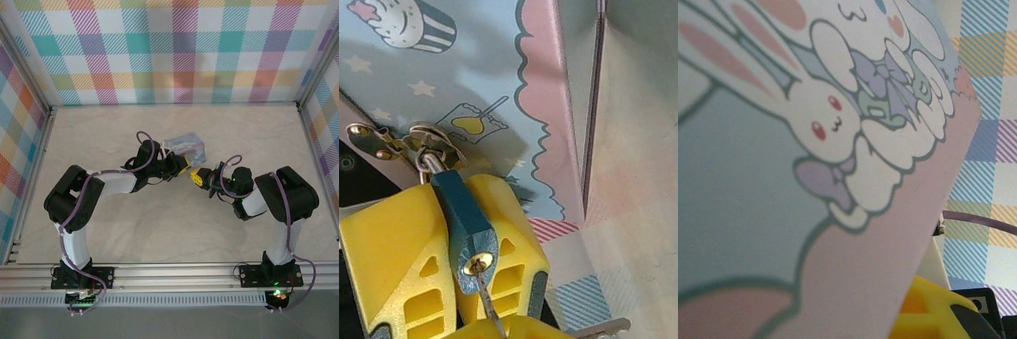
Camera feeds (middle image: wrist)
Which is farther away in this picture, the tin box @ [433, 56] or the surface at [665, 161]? The surface at [665, 161] is more distant.
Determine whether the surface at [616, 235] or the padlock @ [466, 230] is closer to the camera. Should be the padlock @ [466, 230].
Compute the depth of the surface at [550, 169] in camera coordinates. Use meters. Its depth is about 0.129 m.
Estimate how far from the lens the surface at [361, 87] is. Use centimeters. Around 9.8 cm.
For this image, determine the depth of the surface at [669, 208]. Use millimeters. 234 mm, roughly.
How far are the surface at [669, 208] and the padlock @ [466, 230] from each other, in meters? It comes to 0.176 m.
